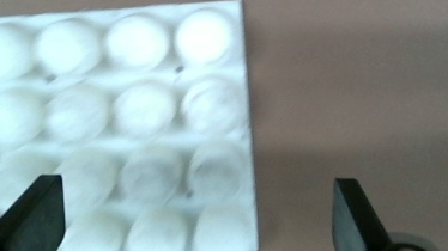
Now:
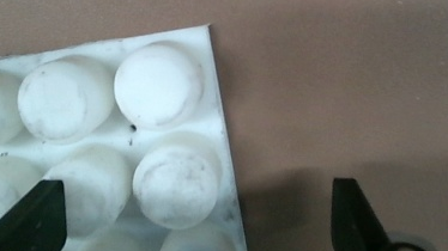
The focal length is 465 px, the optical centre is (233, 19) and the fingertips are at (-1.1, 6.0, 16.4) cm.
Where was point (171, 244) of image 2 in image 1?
[206, 147]
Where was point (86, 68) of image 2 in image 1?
[154, 22]
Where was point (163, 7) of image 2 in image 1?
out of view
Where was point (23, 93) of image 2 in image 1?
[112, 34]
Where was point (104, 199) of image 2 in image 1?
[159, 115]
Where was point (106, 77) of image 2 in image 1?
[166, 30]
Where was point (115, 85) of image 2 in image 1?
[177, 35]
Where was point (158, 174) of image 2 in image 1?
[202, 98]
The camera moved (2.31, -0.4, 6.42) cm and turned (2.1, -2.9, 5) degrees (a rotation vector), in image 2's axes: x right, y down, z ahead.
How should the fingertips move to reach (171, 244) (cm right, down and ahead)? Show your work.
Match in image 1: (206, 147)
Lens distortion: small
Corrected for the turn = (206, 147) rotated by (-2.1, 2.9, -5) degrees = (241, 166)
Disparity in y = 166 - 244 = -78 px
Pixels from centre = 166 - 19 = 147 px
Depth = (focal length · move down - pixels from centre · move ahead) / disparity = (465 · (-0.4) - 147 · 6.42) / (-78) = (-186 - 943.74) / (-78) = -1129.74 / (-78) = 14.5 cm
Right of the camera = (x - centre x) · depth / focal length = (171 - 233) · 14.5 / 465 = -1.9 cm
Down from the camera = (y - centre y) · depth / focal length = (244 - 19) · 14.5 / 465 = 7.0 cm
From the fingertips = (right, down, depth) - fingertips = (-1.9, 7.0, 14.5) - (-1.1, 6.0, 16.4) = (-0.8, 1.0, -1.9) cm
Between the fingers? yes
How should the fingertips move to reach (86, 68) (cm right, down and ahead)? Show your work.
Match in image 1: (154, 22)
Lens distortion: small
Corrected for the turn = (154, 22) rotated by (-2.1, 2.9, -5) degrees = (179, 45)
Disparity in x = 179 - 86 = 93 px
Pixels from centre = 179 - 233 = -54 px
Depth = (focal length · move right - pixels from centre · move ahead) / disparity = (465 · 2.31 - (-54) · 6.42) / 93 = (1074.15 - (-346.68)) / 93 = 1420.83 / 93 = 15.3 cm
Right of the camera = (x - centre x) · depth / focal length = (86 - 233) · 15.3 / 465 = -4.8 cm
Down from the camera = (y - centre y) · depth / focal length = (68 - 19) · 15.3 / 465 = 1.6 cm
From the fingertips = (right, down, depth) - fingertips = (-4.8, 1.6, 15.3) - (-1.1, 6.0, 16.4) = (-3.7, -4.4, -1.1) cm
Between the fingers? no
